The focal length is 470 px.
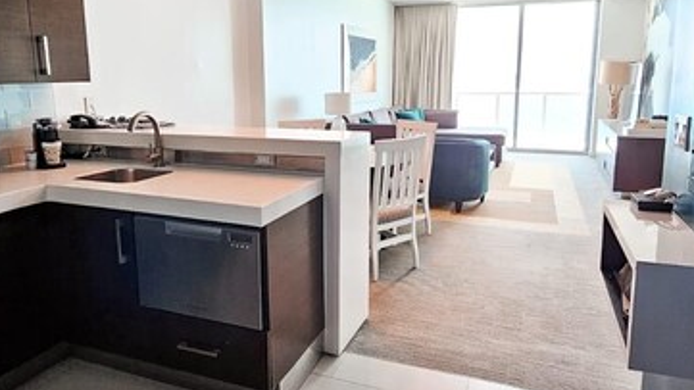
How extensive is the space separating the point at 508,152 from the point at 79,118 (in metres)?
6.89

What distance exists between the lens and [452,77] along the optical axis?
8.05 meters

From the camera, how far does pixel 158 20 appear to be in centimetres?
323

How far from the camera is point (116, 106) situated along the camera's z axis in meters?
3.00

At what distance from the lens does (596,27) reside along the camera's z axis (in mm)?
7173

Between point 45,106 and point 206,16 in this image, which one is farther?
point 206,16

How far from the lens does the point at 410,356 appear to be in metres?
2.31

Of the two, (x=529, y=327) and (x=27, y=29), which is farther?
(x=529, y=327)

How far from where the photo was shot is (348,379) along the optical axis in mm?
2147

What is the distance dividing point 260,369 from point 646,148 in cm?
364

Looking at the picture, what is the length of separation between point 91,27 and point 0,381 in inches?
75.1

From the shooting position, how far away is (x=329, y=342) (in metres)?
2.29

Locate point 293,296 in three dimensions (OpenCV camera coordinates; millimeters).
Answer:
(-217, 398, 1935)

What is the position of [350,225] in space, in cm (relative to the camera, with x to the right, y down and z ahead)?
(2, 13, 222)

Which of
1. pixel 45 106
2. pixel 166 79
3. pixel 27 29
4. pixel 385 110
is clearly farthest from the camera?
pixel 385 110

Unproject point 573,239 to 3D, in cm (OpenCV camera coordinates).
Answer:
(183, 34, 386)

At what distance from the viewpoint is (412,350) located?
2358 millimetres

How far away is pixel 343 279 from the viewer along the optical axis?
2224 mm

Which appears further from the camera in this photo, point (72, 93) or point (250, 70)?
point (250, 70)

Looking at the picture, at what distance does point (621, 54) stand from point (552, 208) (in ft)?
12.6

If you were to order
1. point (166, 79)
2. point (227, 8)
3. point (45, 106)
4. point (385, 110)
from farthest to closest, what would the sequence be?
point (385, 110) > point (227, 8) > point (166, 79) > point (45, 106)

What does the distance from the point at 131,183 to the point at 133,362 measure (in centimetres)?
79

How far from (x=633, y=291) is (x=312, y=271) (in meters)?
1.25
